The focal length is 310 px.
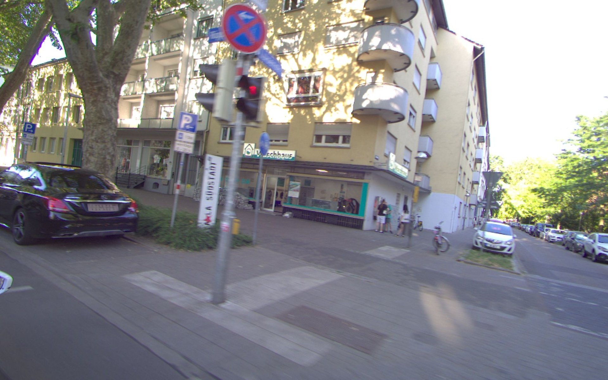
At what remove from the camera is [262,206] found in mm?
20057

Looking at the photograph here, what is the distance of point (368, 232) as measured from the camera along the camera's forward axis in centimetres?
1558

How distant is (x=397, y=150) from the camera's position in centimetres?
1957

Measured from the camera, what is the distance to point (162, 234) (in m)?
7.00

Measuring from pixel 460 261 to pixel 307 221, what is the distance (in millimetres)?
8774

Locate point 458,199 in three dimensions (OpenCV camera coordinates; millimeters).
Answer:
(13431, 59, 27389)

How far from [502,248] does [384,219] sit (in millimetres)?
5385

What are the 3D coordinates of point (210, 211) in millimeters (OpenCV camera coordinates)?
(-2309, 306, 7575)

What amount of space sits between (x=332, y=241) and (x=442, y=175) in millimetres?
17523

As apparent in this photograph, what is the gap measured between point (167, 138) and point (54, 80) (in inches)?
922

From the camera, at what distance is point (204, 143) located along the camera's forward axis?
22.2 metres

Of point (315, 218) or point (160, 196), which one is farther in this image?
point (160, 196)

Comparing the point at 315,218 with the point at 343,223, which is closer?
the point at 343,223

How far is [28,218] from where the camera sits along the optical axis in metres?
5.33

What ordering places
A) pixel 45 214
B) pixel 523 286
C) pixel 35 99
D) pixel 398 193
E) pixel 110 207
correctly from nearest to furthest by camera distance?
pixel 45 214, pixel 110 207, pixel 523 286, pixel 398 193, pixel 35 99

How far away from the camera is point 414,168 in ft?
78.8

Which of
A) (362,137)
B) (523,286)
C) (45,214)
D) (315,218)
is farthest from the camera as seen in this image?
(315,218)

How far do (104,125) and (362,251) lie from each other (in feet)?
27.8

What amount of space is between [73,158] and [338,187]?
2985 centimetres

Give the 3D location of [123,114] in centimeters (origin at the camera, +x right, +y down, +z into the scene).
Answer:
(-1682, -749, 2897)

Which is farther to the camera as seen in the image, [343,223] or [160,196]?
[160,196]

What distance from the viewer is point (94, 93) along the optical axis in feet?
29.0

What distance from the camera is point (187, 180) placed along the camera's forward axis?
23.4 metres
